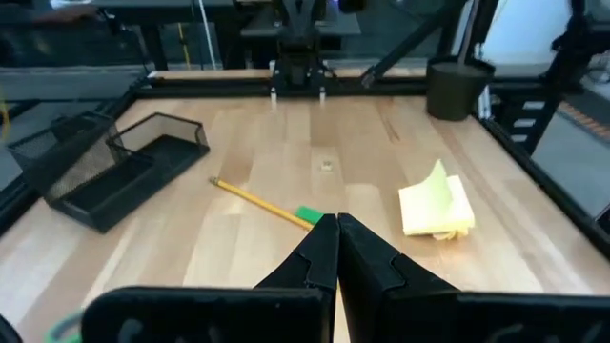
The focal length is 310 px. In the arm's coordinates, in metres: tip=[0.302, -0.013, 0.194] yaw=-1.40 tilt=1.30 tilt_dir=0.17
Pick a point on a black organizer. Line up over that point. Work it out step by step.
Black organizer: at (96, 168)
Where the gripper would land: below the picture
Gap right in the picture: about -0.302 m
Gap up in the picture: about 0.272 m
Picture right, in the arm's axes = (cos(yaw), sin(yaw)) = (cos(-1.40), sin(-1.40)) = (0.170, -0.985)
Picture up, in the arm's axes = (-sin(yaw), cos(yaw)) = (0.985, 0.170)
Move = gap right * picture right + gap up * picture up = -0.302 * (0.170, -0.985) + 0.272 * (0.985, 0.170) = (0.217, 0.344) m
Target = tip + move = (0.302, -0.013) + (0.217, 0.344) = (0.519, 0.331) m
Distance to move = sqrt(0.217^2 + 0.344^2) = 0.407 m
Lined up before moving (within 0.02 m)? 0.407 >= 0.02, so no
